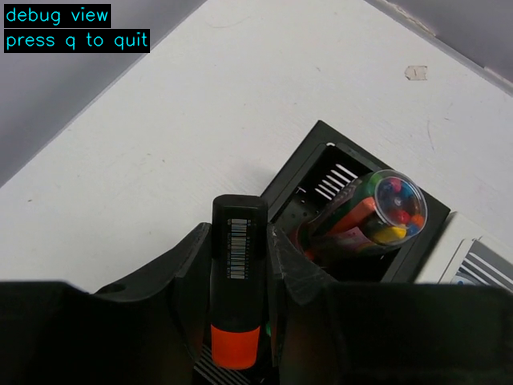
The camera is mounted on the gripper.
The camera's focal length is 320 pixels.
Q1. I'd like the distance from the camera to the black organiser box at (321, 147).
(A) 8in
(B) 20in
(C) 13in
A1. A

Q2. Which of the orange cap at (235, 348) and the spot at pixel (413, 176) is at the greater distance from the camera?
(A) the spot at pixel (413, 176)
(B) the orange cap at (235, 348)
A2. A

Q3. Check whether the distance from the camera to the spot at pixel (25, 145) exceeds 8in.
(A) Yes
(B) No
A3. A

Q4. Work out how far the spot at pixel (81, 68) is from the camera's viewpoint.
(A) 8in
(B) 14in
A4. B

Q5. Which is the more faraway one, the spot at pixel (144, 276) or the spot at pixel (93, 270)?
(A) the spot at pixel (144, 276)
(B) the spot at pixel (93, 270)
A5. B

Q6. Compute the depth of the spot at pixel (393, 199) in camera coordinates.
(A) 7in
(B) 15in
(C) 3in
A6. A

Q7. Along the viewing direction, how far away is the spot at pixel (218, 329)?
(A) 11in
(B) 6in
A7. B

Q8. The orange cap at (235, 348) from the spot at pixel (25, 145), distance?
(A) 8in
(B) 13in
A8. B

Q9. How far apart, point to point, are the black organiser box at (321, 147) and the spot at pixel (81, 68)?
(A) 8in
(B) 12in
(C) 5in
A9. B

